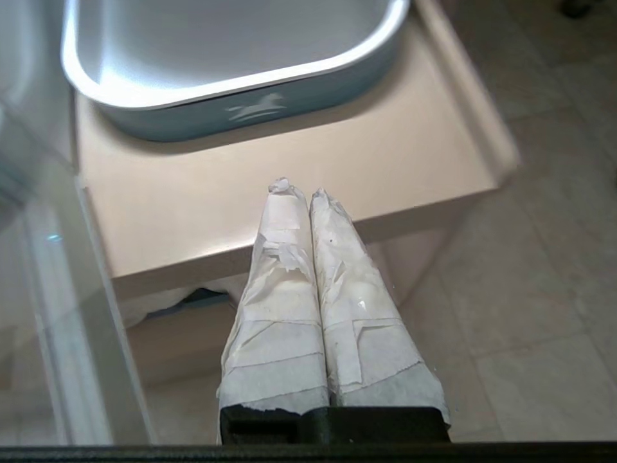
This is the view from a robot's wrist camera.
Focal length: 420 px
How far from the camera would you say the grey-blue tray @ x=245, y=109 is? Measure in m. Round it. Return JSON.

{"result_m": 0.41}

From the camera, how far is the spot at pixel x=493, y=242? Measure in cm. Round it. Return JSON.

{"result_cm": 132}

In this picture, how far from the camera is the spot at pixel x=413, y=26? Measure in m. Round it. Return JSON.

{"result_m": 0.46}

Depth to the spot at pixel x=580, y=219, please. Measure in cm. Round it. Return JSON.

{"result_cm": 135}

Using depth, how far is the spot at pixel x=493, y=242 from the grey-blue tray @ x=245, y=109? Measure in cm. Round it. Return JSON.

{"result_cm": 112}

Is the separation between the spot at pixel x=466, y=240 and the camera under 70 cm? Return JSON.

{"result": false}

